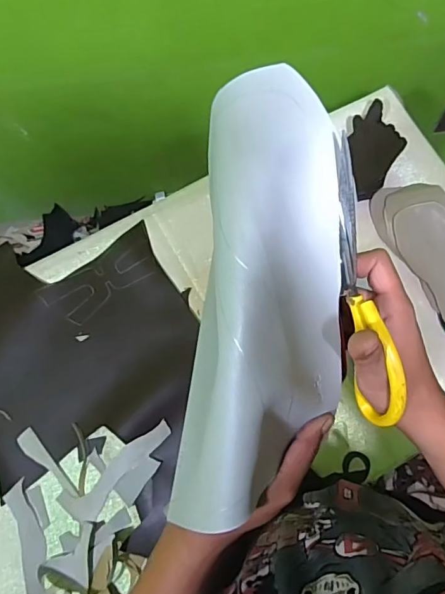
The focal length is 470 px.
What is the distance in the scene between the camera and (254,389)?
30.9 cm

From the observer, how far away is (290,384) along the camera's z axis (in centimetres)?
32.8

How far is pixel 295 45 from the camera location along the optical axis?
98.5 centimetres

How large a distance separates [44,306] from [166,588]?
0.566m

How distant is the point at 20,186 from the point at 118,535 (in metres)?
1.065

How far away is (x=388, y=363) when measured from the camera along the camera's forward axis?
1.017 ft

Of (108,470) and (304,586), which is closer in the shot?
(304,586)

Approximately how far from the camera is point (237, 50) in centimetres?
100.2

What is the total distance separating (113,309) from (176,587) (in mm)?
526

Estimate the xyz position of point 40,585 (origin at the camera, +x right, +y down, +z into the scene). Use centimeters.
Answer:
(-26.9, 42.9, 71.1)

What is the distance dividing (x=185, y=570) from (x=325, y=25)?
0.991 meters

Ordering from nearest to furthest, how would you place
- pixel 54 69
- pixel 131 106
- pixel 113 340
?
1. pixel 113 340
2. pixel 54 69
3. pixel 131 106

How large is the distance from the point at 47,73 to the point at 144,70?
21.2cm

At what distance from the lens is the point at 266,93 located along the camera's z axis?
302 millimetres

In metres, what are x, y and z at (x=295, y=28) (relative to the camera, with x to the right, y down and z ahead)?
(0.150, -0.546, 0.959)

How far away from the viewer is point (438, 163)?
0.822 m

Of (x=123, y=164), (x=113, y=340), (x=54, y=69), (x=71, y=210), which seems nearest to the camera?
(x=113, y=340)

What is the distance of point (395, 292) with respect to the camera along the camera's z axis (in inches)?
13.52

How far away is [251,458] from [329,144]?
21.6cm

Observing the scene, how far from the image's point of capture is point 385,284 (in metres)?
0.347

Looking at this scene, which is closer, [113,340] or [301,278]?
[301,278]

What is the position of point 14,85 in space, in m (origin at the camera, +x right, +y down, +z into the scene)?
(-0.455, -0.467, 1.093)

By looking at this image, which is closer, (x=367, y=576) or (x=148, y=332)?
(x=367, y=576)
